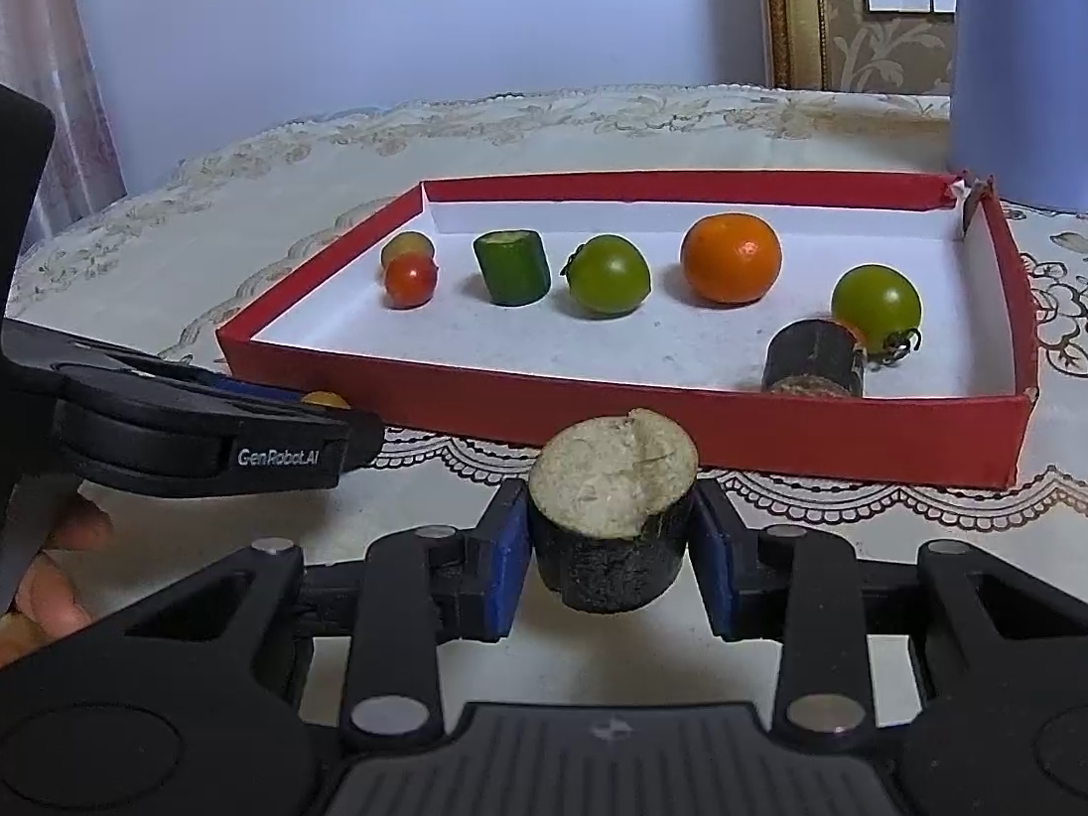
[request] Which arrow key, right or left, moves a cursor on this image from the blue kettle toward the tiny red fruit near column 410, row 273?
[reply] left
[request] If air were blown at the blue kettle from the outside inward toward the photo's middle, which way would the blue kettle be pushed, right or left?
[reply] left
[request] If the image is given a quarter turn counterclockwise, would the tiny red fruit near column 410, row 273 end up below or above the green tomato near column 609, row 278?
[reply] below
